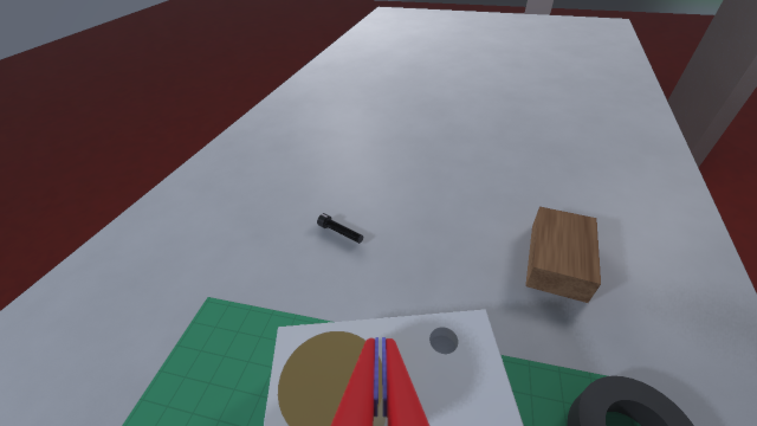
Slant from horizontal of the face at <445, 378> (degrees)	0
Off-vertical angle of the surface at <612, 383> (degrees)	90
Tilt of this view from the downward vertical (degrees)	46
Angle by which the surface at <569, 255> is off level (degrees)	0
